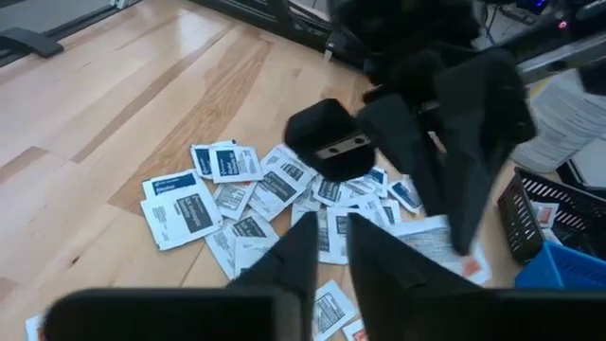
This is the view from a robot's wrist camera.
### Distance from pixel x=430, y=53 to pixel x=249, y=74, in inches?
12.9 in

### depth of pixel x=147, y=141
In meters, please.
0.309 m

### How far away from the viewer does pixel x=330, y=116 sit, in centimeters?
18.0 cm

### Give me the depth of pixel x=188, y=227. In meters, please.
0.260 m

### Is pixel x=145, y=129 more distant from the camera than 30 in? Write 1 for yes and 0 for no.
0

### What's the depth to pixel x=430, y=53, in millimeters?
148 mm

